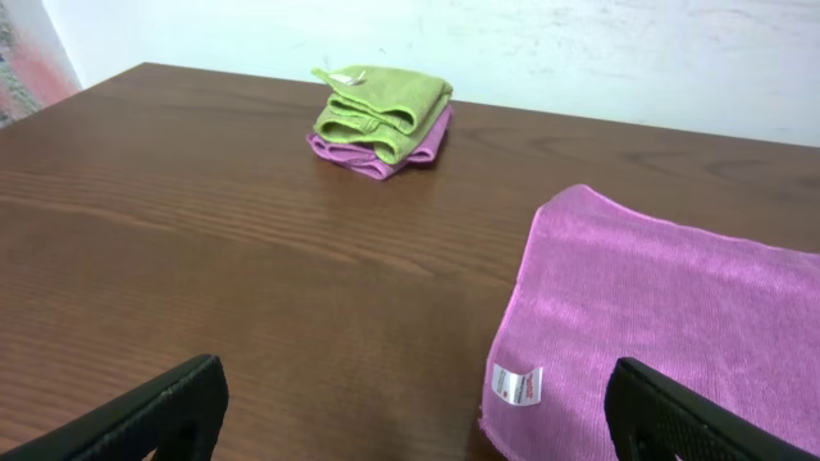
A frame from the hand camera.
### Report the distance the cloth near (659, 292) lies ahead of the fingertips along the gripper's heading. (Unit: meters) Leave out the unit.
0.204

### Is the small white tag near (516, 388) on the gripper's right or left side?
right

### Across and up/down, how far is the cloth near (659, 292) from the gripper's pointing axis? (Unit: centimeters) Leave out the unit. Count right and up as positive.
19.6, -11.6

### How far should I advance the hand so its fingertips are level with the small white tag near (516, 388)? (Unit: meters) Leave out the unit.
0.119

